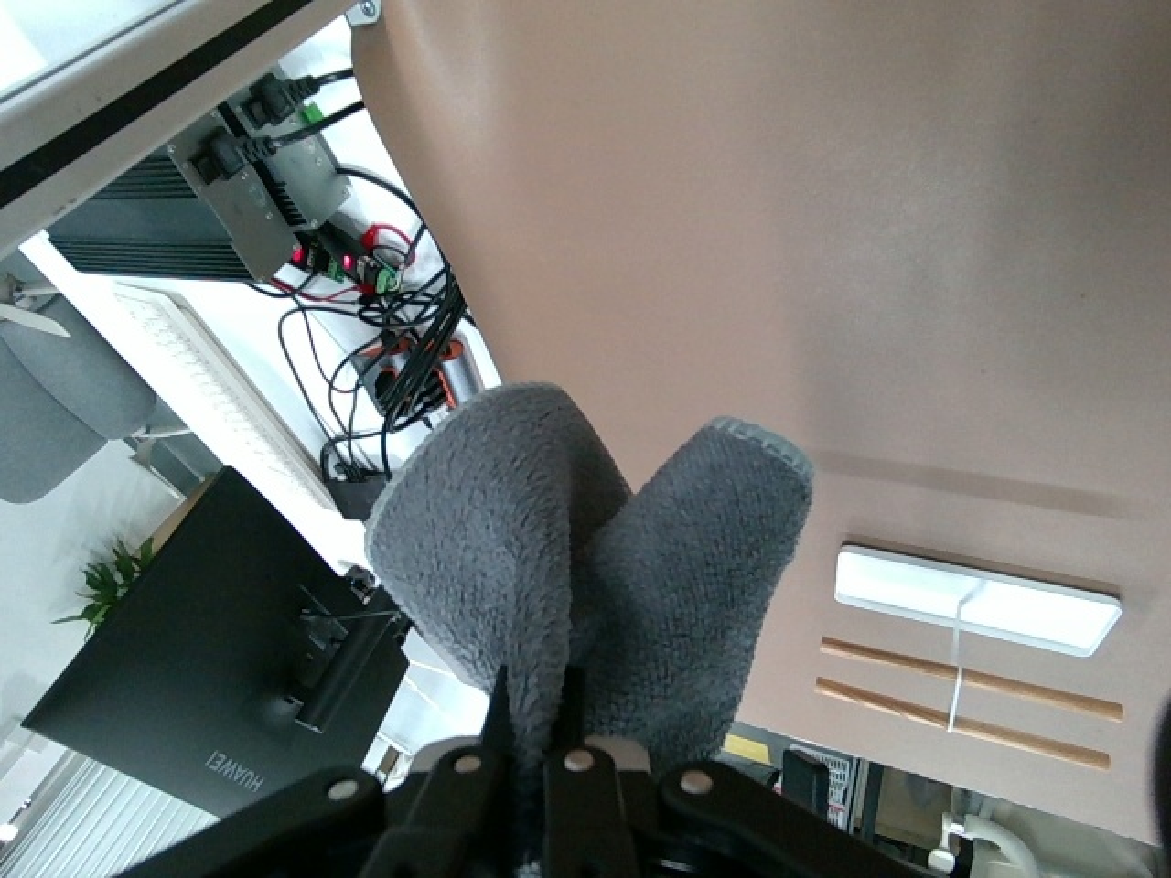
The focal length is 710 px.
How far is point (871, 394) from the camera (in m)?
0.488
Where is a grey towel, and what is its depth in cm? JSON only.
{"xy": [509, 538], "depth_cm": 15.5}
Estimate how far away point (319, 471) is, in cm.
93.9
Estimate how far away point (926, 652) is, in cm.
68.0
